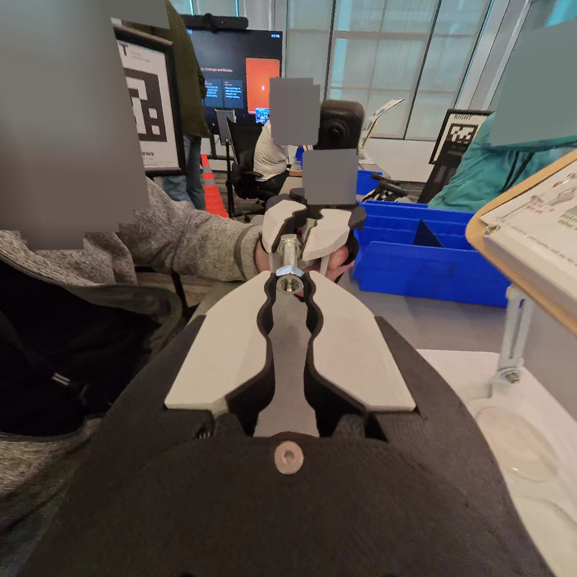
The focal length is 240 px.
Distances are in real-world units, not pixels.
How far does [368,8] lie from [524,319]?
213.69 inches

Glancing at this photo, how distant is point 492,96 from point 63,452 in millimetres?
5856

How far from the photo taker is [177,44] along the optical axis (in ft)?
4.02

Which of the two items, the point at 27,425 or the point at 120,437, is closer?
the point at 120,437

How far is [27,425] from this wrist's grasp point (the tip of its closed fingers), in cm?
27.5

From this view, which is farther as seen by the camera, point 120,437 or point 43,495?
point 43,495

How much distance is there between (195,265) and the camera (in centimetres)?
42.1

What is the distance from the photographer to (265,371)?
0.239 feet

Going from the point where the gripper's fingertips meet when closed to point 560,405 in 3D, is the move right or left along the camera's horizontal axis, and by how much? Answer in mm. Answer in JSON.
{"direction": "right", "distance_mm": 304}

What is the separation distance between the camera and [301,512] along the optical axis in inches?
1.70

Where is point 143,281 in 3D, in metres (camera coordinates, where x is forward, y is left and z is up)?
(1.742, 1.043, 0.051)

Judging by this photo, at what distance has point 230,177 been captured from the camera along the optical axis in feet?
7.20

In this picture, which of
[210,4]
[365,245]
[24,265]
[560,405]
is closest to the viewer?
[24,265]

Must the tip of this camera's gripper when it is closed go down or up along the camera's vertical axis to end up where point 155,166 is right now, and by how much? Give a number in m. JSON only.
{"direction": "up", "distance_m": 0.356}

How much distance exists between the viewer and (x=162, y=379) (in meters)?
0.07

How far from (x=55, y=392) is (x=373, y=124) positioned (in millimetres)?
2479

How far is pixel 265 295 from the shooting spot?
0.11 meters

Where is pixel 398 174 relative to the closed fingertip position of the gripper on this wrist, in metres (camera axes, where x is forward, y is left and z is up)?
(4.452, -2.097, 2.152)

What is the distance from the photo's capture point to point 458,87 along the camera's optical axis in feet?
13.05

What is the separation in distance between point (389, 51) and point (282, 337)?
212.62 inches

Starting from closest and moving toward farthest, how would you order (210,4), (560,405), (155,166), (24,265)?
(24,265) → (560,405) → (155,166) → (210,4)

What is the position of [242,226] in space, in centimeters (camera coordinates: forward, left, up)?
(40.3, 7.7, 10.3)

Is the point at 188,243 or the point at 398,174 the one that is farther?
the point at 398,174

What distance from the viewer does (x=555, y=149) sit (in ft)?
3.20

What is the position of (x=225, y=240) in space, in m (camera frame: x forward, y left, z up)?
(0.390, 0.101, 0.078)

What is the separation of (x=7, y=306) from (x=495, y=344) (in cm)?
56.4

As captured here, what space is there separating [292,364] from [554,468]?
0.824 ft
